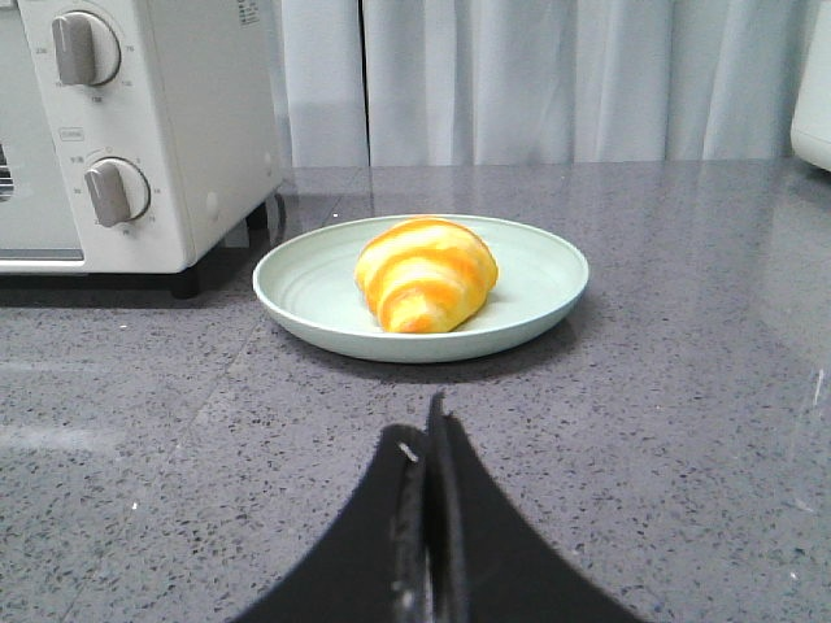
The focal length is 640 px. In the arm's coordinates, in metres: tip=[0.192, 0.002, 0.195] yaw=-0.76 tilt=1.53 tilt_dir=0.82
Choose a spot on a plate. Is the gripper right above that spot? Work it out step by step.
Plate: pixel (545, 279)
Going straight down, the gripper lands: below the image
Error right in the image: about 0.075 m
Error up in the image: about 0.281 m
Image right, in the arm's axes = (cos(yaw), sin(yaw)) = (cos(-0.76), sin(-0.76)) = (0.725, -0.689)
Image up, in the arm's axes = (-sin(yaw), cos(yaw)) = (0.689, 0.725)
Move = error right * image right + error up * image up = 0.075 * (0.725, -0.689) + 0.281 * (0.689, 0.725) = (0.248, 0.152) m
Goal = tip + move = (0.192, 0.002) + (0.248, 0.152) = (0.440, 0.154) m
Distance to move = sqrt(0.248^2 + 0.152^2) = 0.291 m
Lined up (within 0.02 m)? 0.291 >= 0.02, so no
